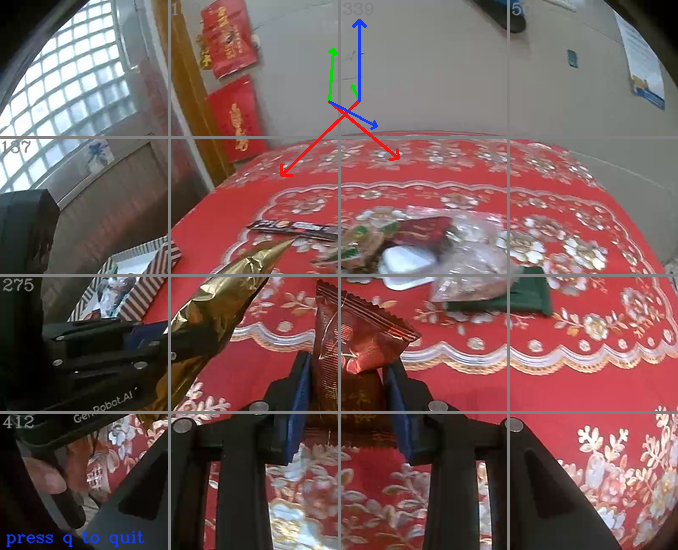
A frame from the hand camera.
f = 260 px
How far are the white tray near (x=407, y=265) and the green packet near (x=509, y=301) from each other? 0.090 m
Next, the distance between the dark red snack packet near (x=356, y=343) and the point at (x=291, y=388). 0.030 m
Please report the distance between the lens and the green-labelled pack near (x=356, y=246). 0.215 m
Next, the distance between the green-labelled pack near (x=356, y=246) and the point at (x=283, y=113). 0.619 m
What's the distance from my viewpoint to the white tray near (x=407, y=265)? 0.213 m
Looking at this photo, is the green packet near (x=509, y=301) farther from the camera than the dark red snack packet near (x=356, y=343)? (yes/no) yes
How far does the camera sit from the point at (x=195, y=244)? 0.356 m
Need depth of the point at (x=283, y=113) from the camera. 0.589 m
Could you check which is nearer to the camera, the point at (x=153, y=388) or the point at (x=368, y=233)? the point at (x=153, y=388)
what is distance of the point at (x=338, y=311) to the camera 0.110 m
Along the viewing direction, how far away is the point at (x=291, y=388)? 0.086 m
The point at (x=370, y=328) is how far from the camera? 0.104 m
